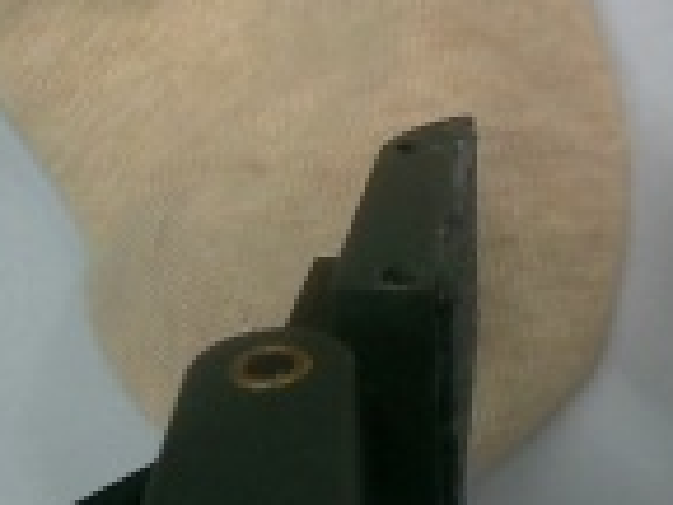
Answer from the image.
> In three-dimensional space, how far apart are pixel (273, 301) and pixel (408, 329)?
44 millimetres
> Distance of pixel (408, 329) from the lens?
73 millimetres
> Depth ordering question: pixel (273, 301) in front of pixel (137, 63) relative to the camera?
yes
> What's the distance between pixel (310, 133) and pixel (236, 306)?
22 millimetres
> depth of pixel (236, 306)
117 millimetres
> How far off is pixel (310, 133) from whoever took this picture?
124 millimetres
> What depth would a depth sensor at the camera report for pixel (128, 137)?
136 millimetres
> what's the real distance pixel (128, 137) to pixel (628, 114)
64 millimetres
